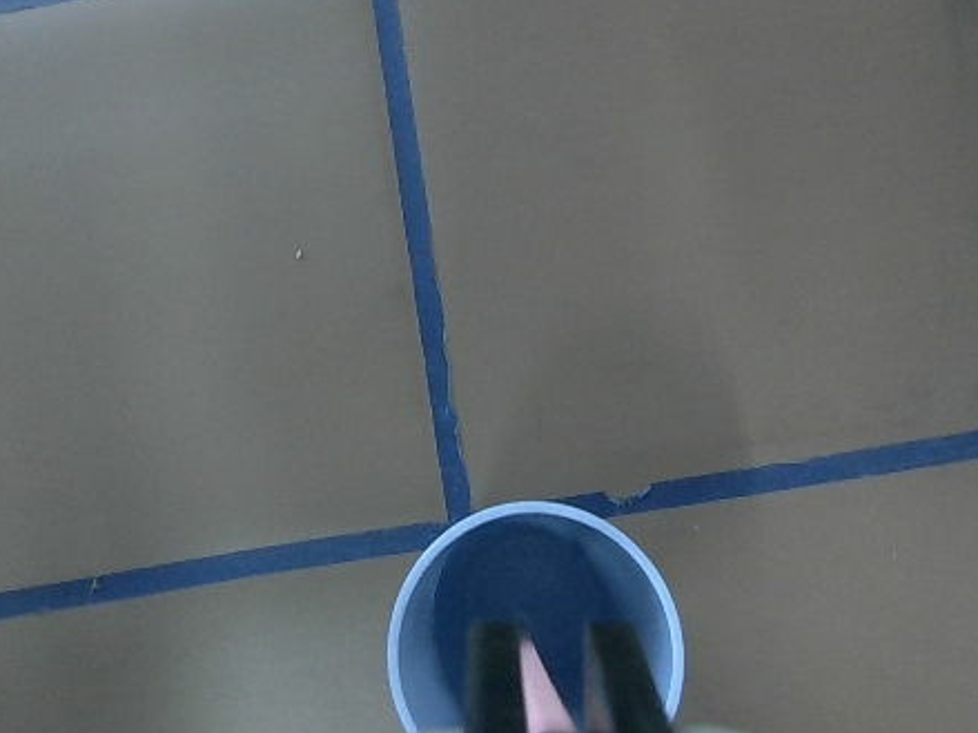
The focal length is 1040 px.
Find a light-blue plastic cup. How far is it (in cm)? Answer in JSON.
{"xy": [542, 567], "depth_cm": 35.8}
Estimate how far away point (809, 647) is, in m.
0.368
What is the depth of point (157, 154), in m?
0.410
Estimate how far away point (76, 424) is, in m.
0.398
